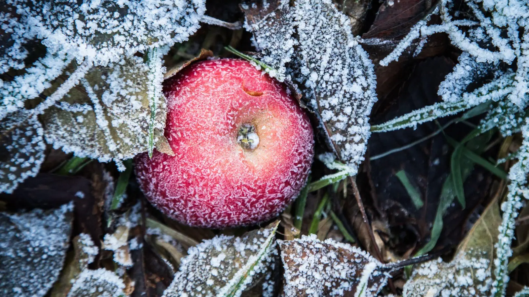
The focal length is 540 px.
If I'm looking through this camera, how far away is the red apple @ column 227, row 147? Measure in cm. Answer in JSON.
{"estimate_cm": 19.4}
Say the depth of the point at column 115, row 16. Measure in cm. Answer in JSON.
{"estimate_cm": 19.6}
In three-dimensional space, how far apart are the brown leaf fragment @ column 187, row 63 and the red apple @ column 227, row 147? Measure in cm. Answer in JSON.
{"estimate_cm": 3.6}
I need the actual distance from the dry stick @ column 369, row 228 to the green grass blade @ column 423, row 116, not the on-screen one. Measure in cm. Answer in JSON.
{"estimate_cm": 5.1}
